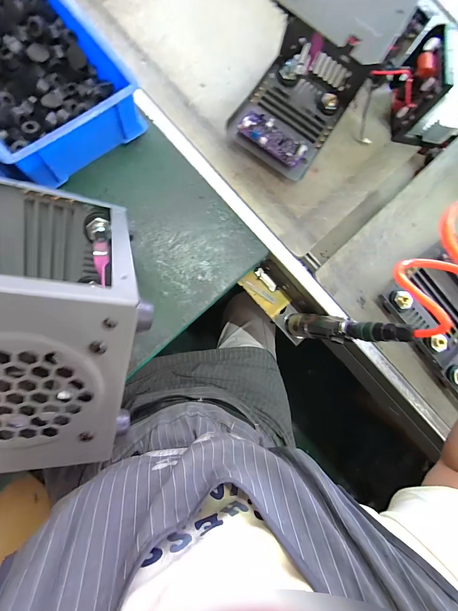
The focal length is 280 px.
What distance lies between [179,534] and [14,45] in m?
0.61

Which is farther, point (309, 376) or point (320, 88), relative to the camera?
point (309, 376)

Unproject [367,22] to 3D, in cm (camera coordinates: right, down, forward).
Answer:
(12.5, -25.5, 25.4)

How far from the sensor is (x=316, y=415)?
123.8 cm

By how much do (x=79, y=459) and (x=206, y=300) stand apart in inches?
10.29

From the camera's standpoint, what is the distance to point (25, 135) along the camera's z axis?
379 millimetres

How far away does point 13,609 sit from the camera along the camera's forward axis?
18.3cm

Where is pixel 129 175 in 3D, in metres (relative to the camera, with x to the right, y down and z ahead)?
(-0.158, -0.205, 0.445)

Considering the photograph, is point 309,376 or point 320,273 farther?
point 309,376

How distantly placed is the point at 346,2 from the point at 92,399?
15.57 inches

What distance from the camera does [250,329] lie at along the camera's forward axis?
0.66m

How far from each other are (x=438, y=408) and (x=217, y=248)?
442 mm

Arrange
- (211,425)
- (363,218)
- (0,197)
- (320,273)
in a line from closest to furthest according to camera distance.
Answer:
(0,197) → (211,425) → (320,273) → (363,218)

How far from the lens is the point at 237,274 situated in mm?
445

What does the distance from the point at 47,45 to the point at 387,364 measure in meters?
0.69

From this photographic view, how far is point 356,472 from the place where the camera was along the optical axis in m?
1.12

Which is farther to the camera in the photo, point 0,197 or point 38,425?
point 0,197

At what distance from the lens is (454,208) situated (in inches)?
9.41

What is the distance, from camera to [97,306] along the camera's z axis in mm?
158

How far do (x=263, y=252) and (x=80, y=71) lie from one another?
14.89 inches

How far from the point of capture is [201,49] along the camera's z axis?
49.9 centimetres

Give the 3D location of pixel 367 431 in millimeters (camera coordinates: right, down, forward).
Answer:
(508, 460, 1035)

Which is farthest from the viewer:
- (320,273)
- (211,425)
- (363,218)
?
(363,218)
